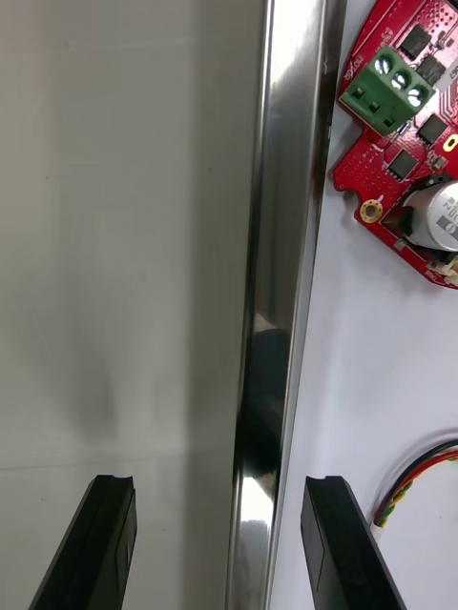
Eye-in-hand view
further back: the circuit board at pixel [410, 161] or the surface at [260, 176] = the circuit board at pixel [410, 161]
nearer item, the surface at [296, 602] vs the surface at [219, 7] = the surface at [219, 7]
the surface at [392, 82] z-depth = 3.2 inches
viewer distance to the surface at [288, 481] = 5.1 inches
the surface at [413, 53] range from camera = 3.5 inches
